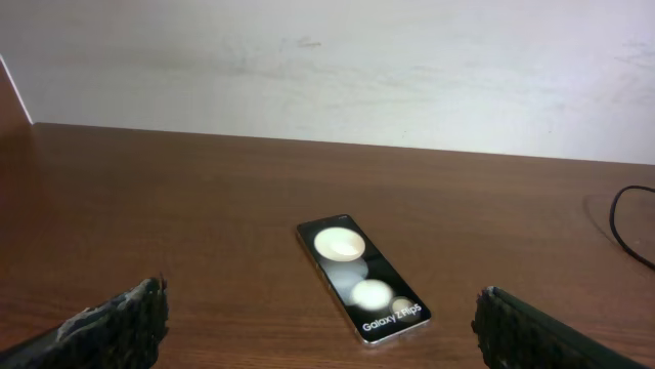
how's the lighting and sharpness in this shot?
the light is a bit dim and uneven, but the picture is reasonably clear.
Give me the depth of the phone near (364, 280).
331 mm
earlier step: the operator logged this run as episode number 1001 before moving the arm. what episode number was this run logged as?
1001
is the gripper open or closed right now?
open
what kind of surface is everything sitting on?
a dark brown wooden tabletop
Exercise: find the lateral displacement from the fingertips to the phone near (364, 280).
right 37 mm
